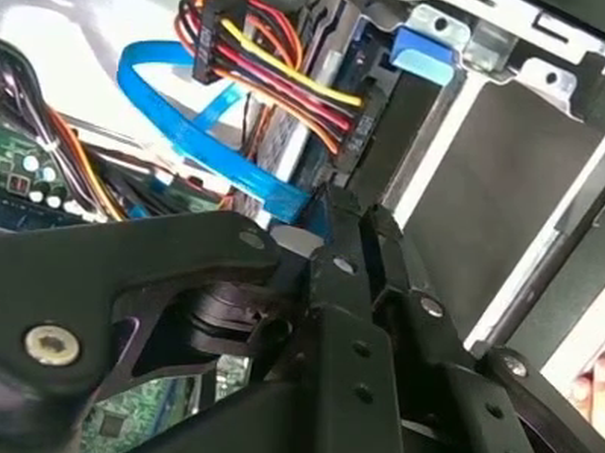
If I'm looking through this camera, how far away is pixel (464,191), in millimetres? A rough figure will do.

284 mm

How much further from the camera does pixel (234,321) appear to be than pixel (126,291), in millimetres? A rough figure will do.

27 mm

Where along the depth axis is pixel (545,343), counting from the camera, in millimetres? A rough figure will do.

193 mm

